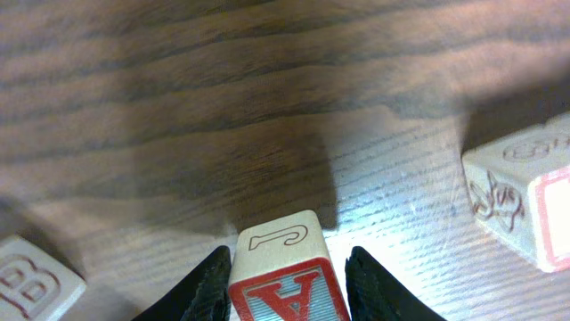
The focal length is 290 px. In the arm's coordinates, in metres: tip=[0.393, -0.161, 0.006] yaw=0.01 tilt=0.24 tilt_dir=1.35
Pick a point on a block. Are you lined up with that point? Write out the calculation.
Block: pixel (283, 283)
Where the gripper would land: (284, 263)
Gap right in the picture ~ -0.001 m
Gap up in the picture ~ 0.004 m
Picture right, in the arm's axes = (cos(yaw), sin(yaw)) = (cos(0.01), sin(0.01)) = (1.000, 0.010)
Picture up, in the arm's axes = (-sin(yaw), cos(yaw)) = (-0.010, 1.000)
Move = gap right * picture right + gap up * picture up = -0.001 * (1.000, 0.010) + 0.004 * (-0.010, 1.000) = (-0.001, 0.004) m
Target = tip + move = (0.393, -0.161) + (-0.001, 0.004) = (0.392, -0.157) m
Length of the move = sqrt((-0.001)**2 + 0.004**2) = 0.004 m
Lined up (within 0.02 m)? 0.004 < 0.02, so yes
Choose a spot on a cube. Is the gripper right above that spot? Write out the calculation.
Cube: pixel (517, 168)
Where the gripper would land: (284, 263)
Gap right in the picture ~ 0.066 m
Gap up in the picture ~ 0.034 m
Picture right, in the arm's axes = (cos(yaw), sin(yaw)) = (cos(0.01), sin(0.01)) = (1.000, 0.010)
Picture up, in the arm's axes = (-sin(yaw), cos(yaw)) = (-0.010, 1.000)
Move = gap right * picture right + gap up * picture up = 0.066 * (1.000, 0.010) + 0.034 * (-0.010, 1.000) = (0.066, 0.035) m
Target = tip + move = (0.393, -0.161) + (0.066, 0.035) = (0.459, -0.126) m
Length of the move = sqrt(0.066**2 + 0.035**2) = 0.075 m
Lined up (within 0.02 m)? 0.075 >= 0.02, so no
